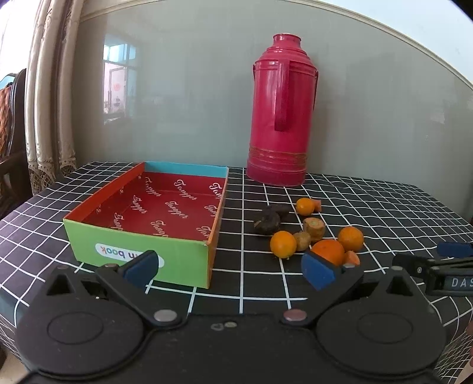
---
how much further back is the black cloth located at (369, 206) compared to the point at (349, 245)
Roughly 0.160 m
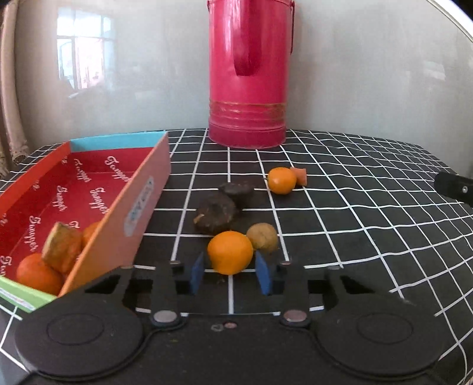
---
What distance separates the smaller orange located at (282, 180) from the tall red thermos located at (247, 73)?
Roughly 0.180 m
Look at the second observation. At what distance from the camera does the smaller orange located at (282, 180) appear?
Roughly 0.234 m
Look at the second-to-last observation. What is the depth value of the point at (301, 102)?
Roughly 0.419 m
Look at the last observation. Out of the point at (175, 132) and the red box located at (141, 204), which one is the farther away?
The point at (175, 132)
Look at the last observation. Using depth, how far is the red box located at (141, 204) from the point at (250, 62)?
Roughly 0.246 m
